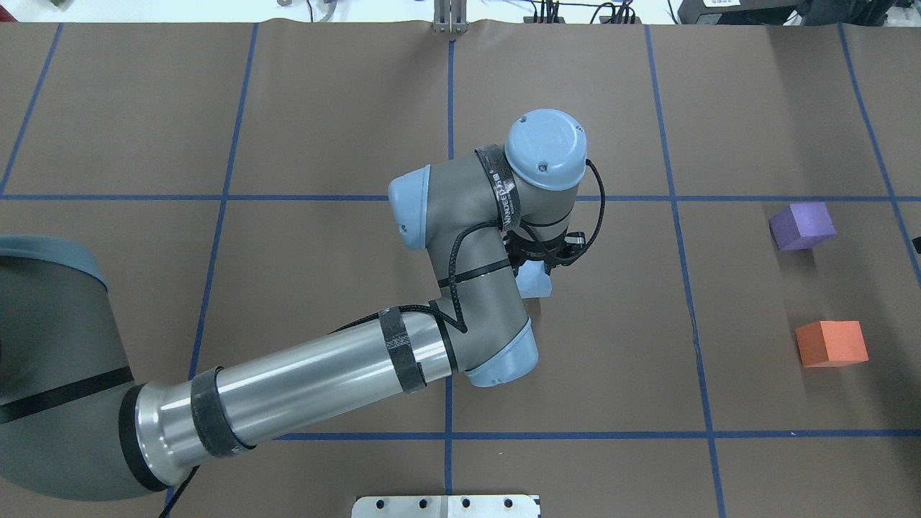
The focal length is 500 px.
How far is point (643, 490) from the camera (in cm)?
73.6
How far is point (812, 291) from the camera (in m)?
0.844
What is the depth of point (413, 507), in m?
0.708
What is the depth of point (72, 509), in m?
0.709
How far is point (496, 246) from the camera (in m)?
0.482
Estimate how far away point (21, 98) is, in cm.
95.7
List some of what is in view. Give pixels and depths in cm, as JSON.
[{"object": "grey aluminium post", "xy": [450, 16], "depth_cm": 99.0}]
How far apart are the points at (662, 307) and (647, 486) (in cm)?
27.6
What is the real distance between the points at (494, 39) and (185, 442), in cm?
90.1
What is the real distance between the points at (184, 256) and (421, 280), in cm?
40.3
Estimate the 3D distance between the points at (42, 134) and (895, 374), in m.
1.527
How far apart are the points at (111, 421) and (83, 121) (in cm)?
77.9
